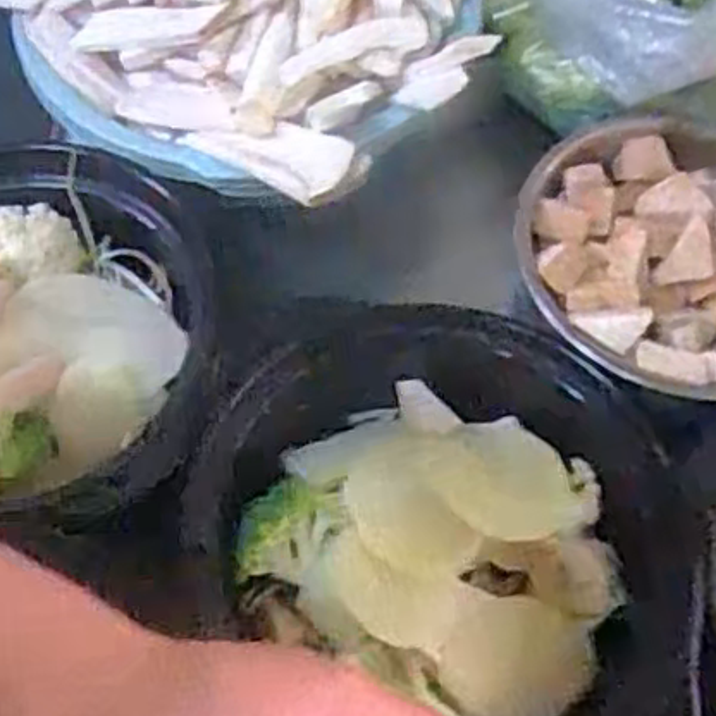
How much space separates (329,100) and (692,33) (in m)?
0.154

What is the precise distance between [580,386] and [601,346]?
0.028 meters

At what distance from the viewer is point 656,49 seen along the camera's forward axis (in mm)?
449

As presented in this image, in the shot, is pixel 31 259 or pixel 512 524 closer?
pixel 512 524

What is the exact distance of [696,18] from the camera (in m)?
0.440

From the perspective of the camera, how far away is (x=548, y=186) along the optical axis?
46.2 cm

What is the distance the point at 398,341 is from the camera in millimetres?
431

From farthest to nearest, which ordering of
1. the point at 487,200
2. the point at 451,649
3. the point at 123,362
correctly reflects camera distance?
the point at 487,200, the point at 123,362, the point at 451,649

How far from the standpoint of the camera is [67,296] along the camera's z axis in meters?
0.453

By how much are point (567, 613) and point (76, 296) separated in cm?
23.8

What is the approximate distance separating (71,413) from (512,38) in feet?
0.960

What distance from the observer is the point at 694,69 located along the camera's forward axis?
0.453 meters

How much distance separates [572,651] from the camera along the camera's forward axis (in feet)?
1.356

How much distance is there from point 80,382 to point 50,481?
0.144 feet

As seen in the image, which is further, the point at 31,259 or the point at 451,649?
the point at 31,259

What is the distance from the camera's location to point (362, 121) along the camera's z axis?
18.47 inches

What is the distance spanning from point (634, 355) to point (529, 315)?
42 millimetres

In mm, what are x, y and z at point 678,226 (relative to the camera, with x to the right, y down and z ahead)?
(132, -55, 447)

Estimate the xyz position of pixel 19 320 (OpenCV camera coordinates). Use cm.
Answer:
(-14.5, -1.6, 44.4)

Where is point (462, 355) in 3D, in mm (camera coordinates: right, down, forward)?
(42, -2, 435)

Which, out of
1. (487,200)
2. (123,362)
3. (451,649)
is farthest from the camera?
(487,200)

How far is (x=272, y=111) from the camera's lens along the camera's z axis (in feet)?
1.448
